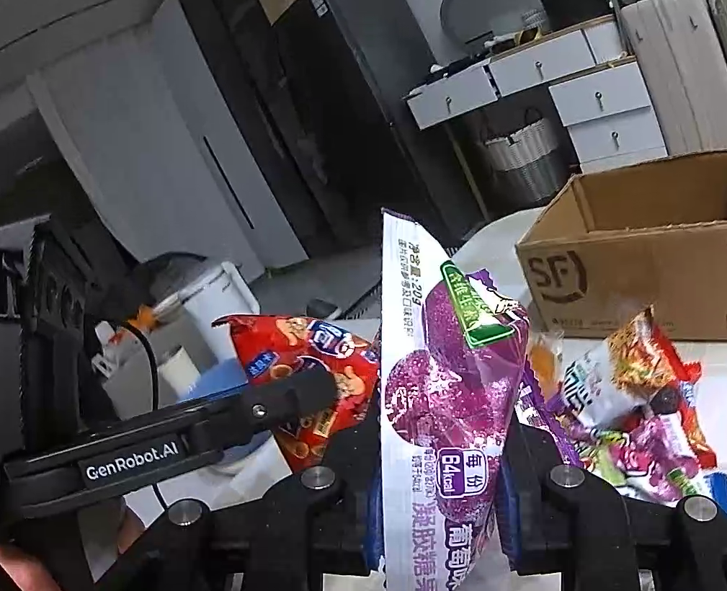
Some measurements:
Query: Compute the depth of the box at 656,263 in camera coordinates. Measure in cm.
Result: Depth: 31.5 cm.
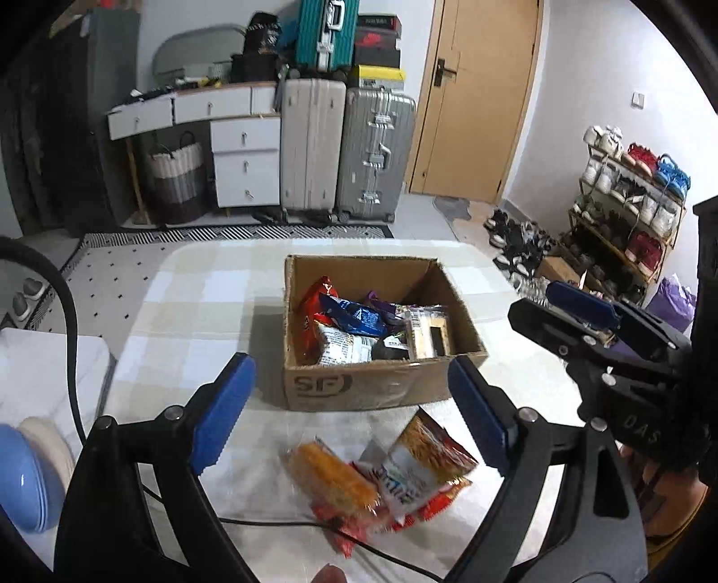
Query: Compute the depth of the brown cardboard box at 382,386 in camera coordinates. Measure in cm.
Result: Depth: 29.0 cm.
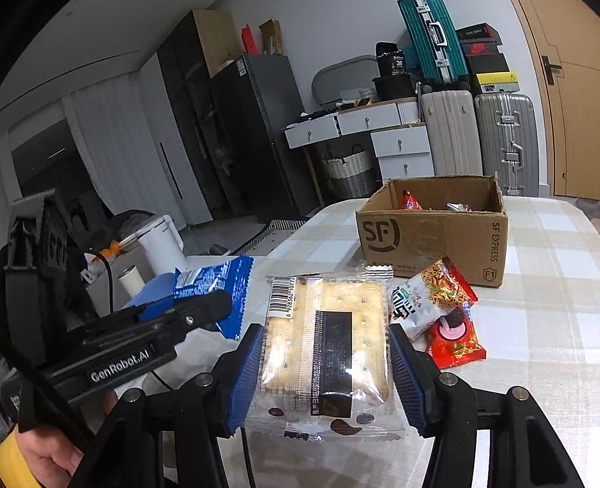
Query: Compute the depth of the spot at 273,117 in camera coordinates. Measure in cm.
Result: Depth: 217.7 cm.
